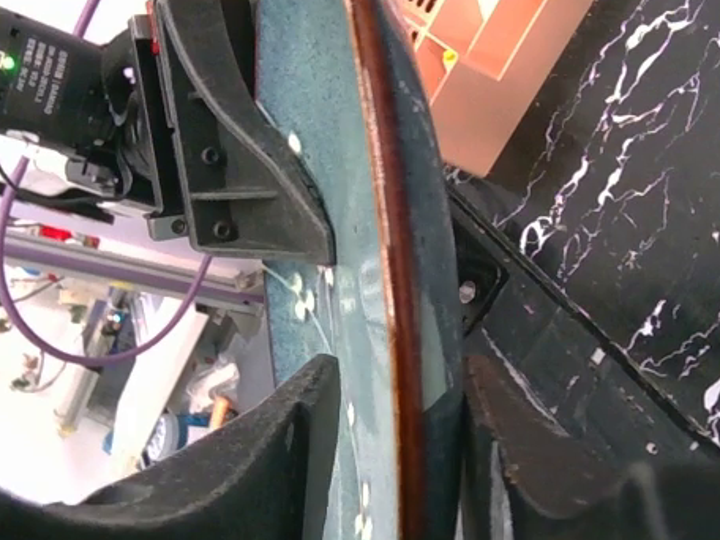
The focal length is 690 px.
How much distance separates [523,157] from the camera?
57.5 cm

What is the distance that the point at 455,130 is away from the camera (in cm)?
57.3

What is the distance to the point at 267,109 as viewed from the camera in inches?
10.01

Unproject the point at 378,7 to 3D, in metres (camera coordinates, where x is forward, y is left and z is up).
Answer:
(0.120, -0.003, 0.046)

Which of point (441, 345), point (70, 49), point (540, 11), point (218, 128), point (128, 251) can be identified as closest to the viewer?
point (441, 345)

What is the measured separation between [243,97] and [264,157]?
3.0cm

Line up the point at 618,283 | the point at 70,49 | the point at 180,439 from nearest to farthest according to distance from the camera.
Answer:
the point at 70,49 < the point at 618,283 < the point at 180,439

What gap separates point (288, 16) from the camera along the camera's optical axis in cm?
21.0

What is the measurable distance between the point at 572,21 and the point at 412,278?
1.684 feet

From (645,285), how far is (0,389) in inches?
56.62

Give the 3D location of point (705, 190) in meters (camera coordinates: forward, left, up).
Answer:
(0.423, -0.223, 0.052)

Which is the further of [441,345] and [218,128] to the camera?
[218,128]

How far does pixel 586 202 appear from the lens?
50.3 cm

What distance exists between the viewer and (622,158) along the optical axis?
1.588 ft

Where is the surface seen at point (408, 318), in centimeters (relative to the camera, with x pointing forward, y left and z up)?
(10.9, -0.8, -0.8)

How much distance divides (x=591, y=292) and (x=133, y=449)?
2.631 ft

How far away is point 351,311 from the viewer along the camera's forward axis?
224 millimetres

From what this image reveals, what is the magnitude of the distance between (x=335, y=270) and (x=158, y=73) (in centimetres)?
11.7

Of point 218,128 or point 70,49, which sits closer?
point 218,128

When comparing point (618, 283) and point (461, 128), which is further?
point (461, 128)

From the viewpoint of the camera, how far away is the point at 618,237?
1.549 feet

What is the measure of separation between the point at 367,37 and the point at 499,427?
0.068 m

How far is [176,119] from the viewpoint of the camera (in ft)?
0.892
